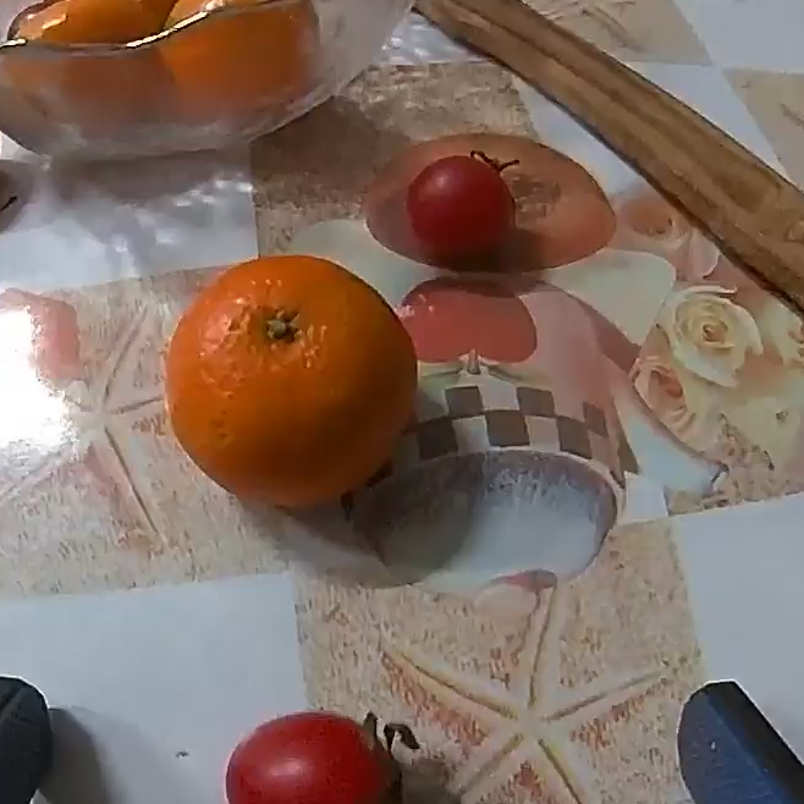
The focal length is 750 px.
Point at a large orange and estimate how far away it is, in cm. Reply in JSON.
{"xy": [288, 365], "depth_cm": 10.1}
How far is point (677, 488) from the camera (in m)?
0.13
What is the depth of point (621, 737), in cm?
10.9
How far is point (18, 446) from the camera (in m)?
0.13
